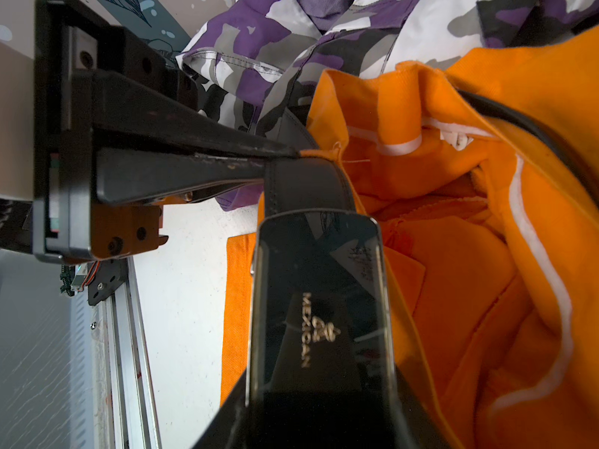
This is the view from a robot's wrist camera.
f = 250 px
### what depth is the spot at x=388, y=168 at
18.4 centimetres

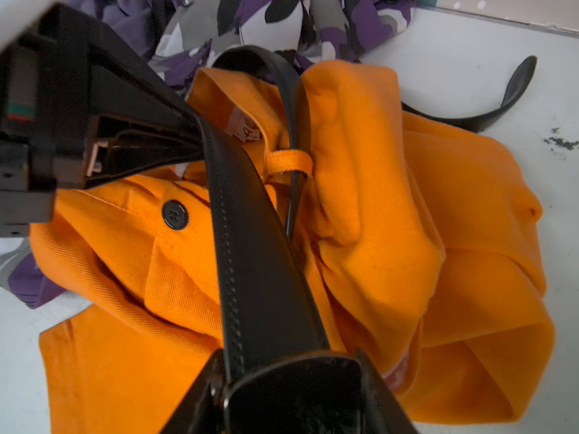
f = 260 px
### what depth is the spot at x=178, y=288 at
18.0 centimetres

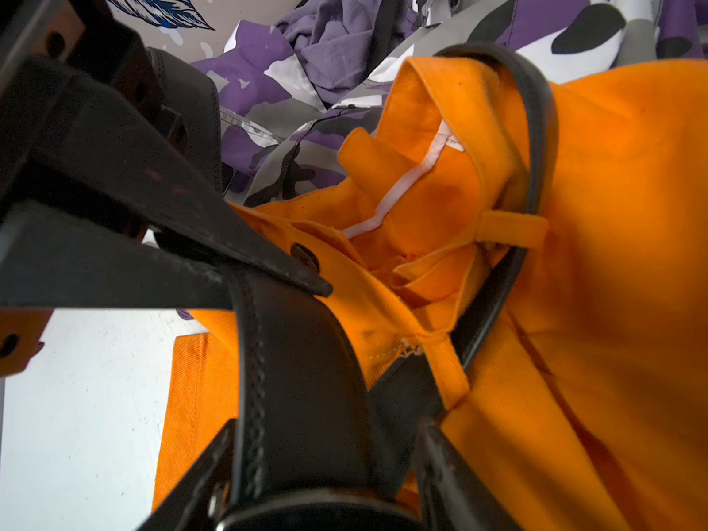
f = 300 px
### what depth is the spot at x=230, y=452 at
6.5 centimetres

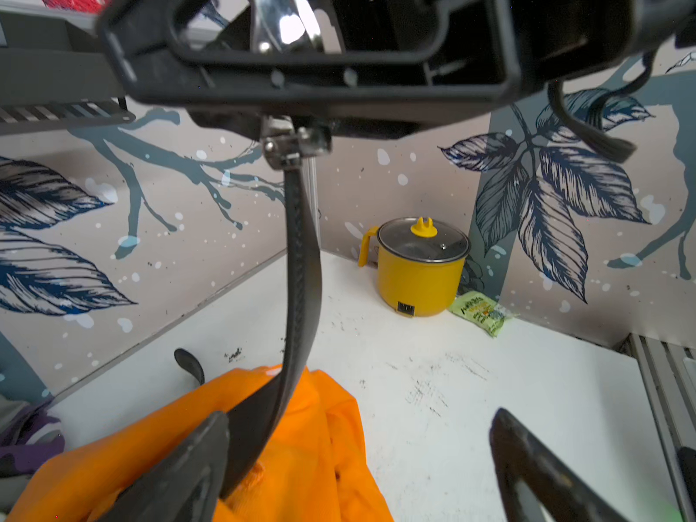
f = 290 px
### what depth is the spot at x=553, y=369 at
45.0 centimetres

